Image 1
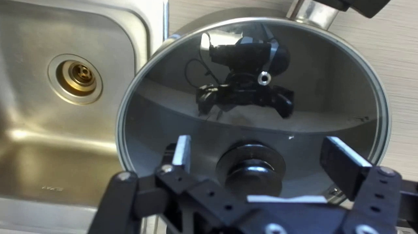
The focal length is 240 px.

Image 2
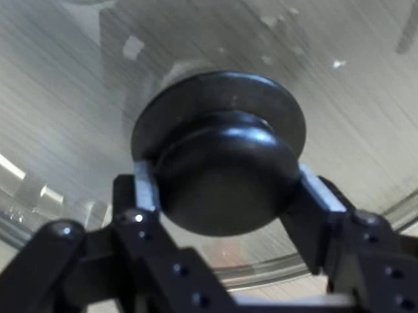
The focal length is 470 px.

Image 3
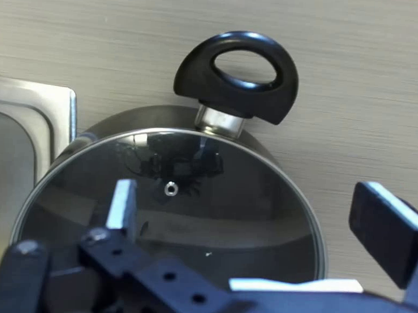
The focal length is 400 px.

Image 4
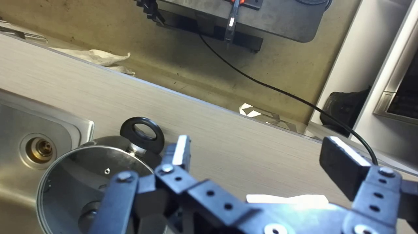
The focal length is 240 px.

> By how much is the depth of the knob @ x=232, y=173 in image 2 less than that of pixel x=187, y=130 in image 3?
12.8 cm
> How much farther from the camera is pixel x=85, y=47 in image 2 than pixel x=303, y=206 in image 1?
7.9 cm
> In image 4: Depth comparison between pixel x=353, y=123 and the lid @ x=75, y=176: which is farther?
Pixel x=353, y=123
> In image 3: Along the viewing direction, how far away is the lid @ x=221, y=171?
30.1 cm
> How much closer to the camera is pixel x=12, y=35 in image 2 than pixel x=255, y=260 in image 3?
16.6 cm
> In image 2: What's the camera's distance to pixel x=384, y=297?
9.7 cm
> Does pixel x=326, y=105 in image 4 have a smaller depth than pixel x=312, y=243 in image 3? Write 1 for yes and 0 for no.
0
